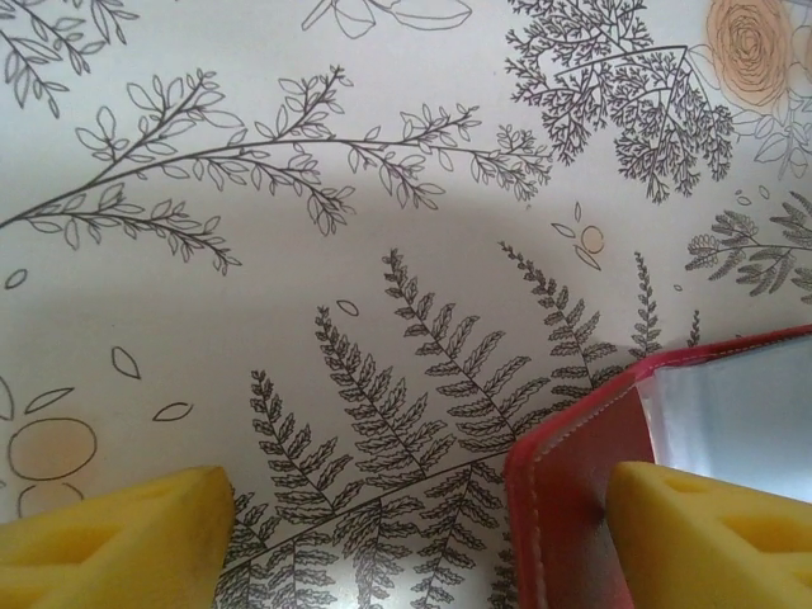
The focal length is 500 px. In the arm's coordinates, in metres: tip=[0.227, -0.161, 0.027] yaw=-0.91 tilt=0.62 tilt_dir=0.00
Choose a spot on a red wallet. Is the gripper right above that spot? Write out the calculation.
Red wallet: at (560, 466)
Going straight down, the gripper lands at: (390, 464)
Error right in the picture ≈ 0.020 m
Error up in the picture ≈ 0.005 m
Picture right, in the arm's axes = (cos(yaw), sin(yaw)) = (cos(-0.91), sin(-0.91)) = (0.614, -0.790)
Picture up, in the arm's axes = (-sin(yaw), cos(yaw)) = (0.790, 0.614)
Move = error right · picture right + error up · picture up = 0.020 · (0.614, -0.790) + 0.005 · (0.790, 0.614) = (0.016, -0.013) m
New position = tip + move = (0.227, -0.161) + (0.016, -0.013) = (0.243, -0.174) m
Distance to move = √(0.016² + (-0.013)²) = 0.021 m
Lined up (within 0.02 m)? 0.021 ≥ 0.02, so no
